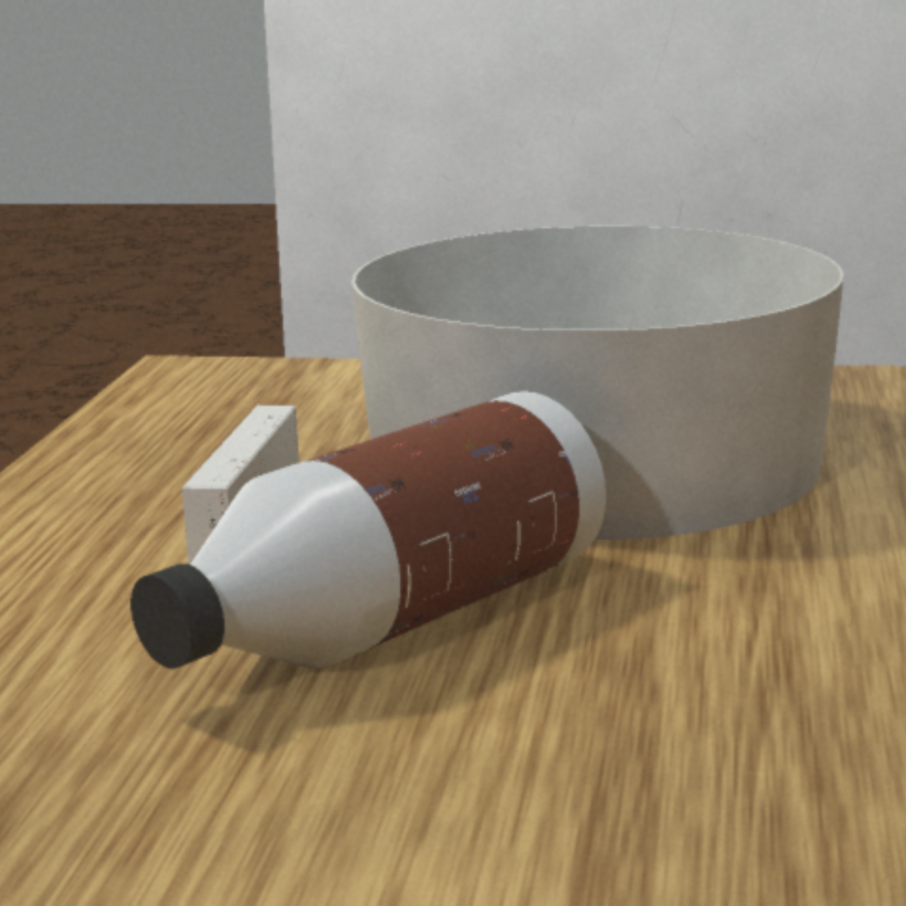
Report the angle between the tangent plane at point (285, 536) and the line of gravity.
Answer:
Around 44°
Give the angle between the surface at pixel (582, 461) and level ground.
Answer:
Around 63°
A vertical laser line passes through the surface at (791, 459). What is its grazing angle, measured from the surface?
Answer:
Around 5°
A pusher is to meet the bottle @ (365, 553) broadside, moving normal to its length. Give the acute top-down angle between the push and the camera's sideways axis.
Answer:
Around 44°
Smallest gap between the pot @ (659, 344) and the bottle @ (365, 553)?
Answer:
Around 0.9 cm
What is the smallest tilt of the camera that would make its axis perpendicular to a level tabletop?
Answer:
Around 72°
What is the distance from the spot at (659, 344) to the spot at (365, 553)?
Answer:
Around 16.4 cm
